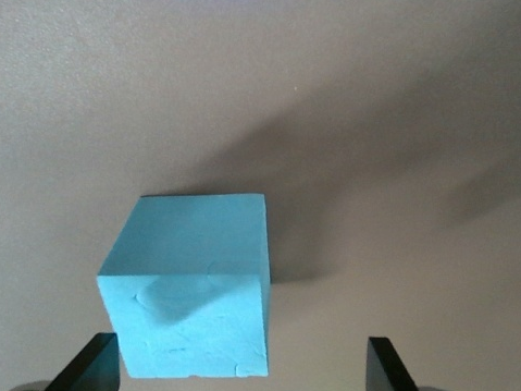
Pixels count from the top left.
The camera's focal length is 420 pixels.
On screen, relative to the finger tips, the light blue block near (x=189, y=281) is higher.
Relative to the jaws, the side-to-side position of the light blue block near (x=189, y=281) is 19 mm left.
